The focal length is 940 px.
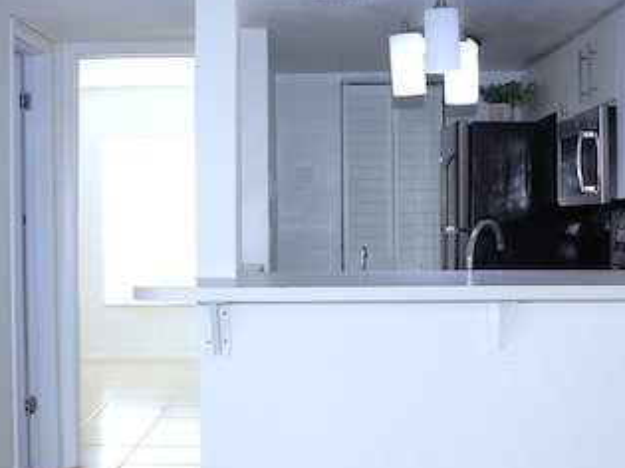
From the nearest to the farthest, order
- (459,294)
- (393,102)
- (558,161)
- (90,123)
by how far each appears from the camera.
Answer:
(459,294), (558,161), (393,102), (90,123)

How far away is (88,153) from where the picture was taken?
763 centimetres

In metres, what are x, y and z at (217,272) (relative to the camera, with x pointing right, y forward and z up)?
(-0.27, 2.68, -0.11)

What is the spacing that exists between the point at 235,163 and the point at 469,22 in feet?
6.02

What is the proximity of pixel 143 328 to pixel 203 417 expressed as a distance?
17.0 feet

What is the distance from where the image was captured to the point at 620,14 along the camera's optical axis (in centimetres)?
363

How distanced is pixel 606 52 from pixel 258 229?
1.59 meters

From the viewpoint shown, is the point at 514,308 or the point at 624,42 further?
the point at 624,42

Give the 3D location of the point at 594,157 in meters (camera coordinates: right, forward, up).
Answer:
(1.12, 3.75, 0.30)

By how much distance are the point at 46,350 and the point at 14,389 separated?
0.55m

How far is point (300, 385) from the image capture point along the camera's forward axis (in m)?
2.60

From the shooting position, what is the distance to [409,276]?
2.64 metres

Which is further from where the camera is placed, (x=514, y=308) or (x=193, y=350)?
(x=193, y=350)

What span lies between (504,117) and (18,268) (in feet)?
8.11

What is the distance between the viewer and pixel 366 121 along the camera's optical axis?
218 inches

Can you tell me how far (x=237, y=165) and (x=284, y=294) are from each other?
538 mm

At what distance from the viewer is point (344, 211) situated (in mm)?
5540

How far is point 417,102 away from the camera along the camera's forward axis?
5.27 meters

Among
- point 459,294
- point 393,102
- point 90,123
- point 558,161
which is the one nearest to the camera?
point 459,294

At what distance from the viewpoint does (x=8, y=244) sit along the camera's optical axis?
3.65 m

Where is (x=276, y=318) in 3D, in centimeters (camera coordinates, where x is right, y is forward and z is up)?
(-10, 259, -23)

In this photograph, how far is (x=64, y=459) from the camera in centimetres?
432

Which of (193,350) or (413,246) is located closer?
(413,246)
